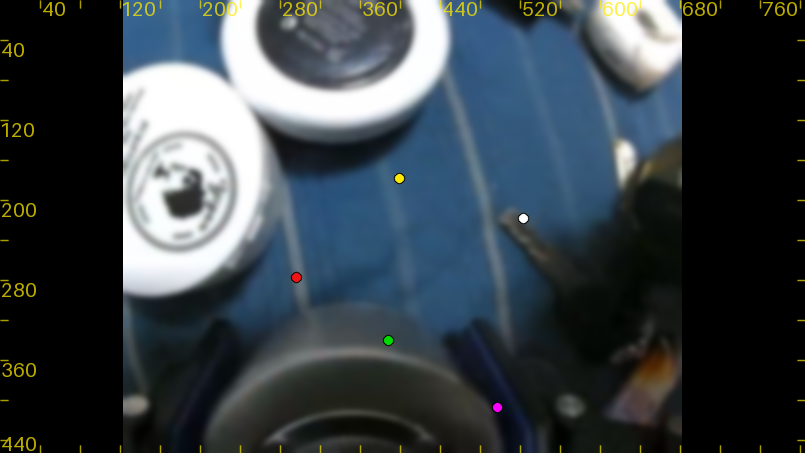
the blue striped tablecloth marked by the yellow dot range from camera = 14 cm
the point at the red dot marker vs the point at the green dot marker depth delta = 5 cm
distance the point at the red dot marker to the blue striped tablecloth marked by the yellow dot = 5 cm
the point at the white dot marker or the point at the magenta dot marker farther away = the point at the white dot marker
